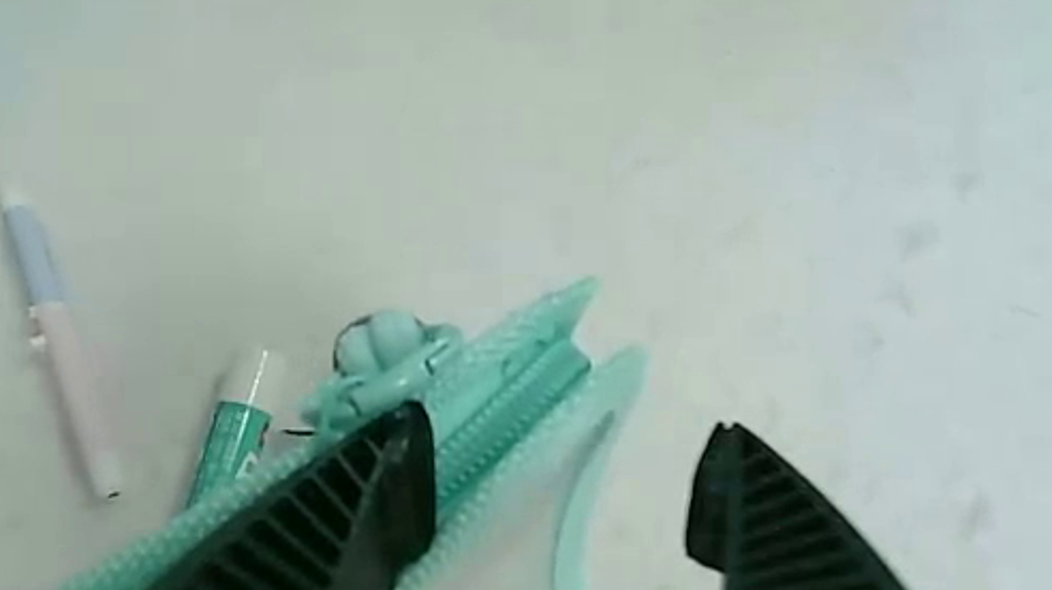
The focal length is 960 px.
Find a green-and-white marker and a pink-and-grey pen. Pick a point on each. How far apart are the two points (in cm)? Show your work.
Green-and-white marker: at (227, 449), depth: about 27.7 cm
Pink-and-grey pen: at (65, 338), depth: about 29.7 cm
Gap in the image plane: about 6.3 cm
Depth gap = 29.7 - 27.7 = 2.0 cm
Straight-line distance = sqrt(gap in the image plane^2 + depth gap^2) = sqrt(6.3^2 + 2.0^2) = 6.6 cm
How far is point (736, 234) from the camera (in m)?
0.293
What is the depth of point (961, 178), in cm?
29.3
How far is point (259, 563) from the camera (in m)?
0.102
